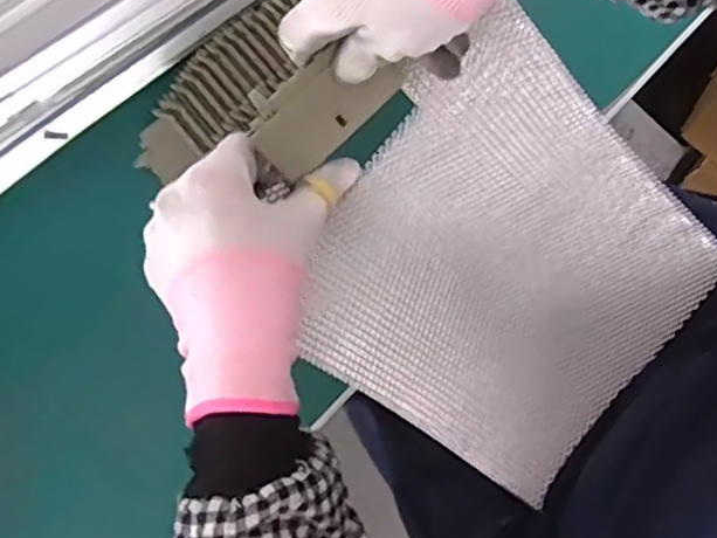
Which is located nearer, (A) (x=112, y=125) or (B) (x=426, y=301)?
(B) (x=426, y=301)

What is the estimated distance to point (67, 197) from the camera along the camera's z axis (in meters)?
0.578

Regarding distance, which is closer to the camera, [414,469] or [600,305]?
[600,305]

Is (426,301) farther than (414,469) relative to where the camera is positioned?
No

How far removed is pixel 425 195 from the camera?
441 mm

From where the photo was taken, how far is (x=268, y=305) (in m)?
0.337

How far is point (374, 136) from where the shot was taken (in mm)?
403

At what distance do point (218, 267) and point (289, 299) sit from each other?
3.6cm

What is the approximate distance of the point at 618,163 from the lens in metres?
0.487

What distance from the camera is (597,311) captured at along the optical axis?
52.3 cm

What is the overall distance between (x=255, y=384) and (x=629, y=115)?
89.7 cm

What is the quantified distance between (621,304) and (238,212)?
324mm

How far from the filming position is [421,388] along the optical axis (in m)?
0.504

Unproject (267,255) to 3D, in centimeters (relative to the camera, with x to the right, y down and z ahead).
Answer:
(-4.1, -0.8, 34.2)

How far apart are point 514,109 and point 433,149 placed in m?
0.061

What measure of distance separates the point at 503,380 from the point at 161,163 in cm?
30.0

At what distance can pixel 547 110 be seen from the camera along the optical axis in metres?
0.446

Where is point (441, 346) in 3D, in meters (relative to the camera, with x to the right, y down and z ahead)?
(0.062, 0.054, 0.498)

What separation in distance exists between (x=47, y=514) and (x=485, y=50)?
0.479 metres

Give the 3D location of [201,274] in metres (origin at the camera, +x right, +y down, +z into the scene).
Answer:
(-0.068, 0.001, 0.330)

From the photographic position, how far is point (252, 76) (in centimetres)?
49.2
